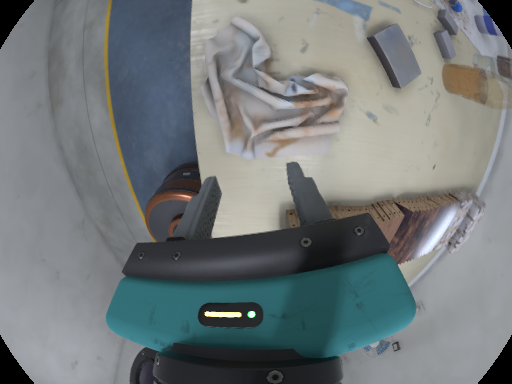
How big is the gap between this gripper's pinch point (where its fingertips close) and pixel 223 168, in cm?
15.3

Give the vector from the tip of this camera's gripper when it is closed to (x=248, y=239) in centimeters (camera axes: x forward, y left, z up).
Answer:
(-8.7, 0.0, -2.9)

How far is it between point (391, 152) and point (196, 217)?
1.182 ft

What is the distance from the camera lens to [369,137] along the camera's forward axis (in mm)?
259

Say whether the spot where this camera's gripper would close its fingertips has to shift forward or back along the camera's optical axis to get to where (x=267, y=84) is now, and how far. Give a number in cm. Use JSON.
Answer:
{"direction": "forward", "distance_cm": 4.9}

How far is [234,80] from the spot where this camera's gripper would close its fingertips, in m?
0.14

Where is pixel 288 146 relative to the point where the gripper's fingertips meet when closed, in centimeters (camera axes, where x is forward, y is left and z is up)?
(12.0, -5.5, 6.1)

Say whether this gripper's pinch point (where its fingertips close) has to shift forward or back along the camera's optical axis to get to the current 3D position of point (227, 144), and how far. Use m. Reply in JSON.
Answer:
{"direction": "forward", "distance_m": 0.108}

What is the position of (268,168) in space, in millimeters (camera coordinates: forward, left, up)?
(294, -21, 39)

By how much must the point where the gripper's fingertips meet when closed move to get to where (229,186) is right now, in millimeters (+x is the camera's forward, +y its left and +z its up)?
(161, 44, -1)

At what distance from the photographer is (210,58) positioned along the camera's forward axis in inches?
7.05

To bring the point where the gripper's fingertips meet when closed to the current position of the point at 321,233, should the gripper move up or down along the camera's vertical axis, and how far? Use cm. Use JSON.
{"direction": "down", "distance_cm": 2.6}

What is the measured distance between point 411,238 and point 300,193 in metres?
0.50

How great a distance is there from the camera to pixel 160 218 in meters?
0.91

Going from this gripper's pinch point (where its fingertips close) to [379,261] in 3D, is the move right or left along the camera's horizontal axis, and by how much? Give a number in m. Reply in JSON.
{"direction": "right", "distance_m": 0.042}

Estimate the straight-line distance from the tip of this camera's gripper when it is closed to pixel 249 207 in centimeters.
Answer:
19.3

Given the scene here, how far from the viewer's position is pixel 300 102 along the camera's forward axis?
21.7cm

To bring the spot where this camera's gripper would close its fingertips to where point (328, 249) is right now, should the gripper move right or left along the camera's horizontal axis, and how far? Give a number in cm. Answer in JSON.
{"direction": "right", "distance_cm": 2.7}

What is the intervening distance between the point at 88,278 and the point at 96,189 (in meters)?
1.22

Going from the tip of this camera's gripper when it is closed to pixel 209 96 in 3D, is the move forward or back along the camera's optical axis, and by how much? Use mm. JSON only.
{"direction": "forward", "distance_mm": 63}
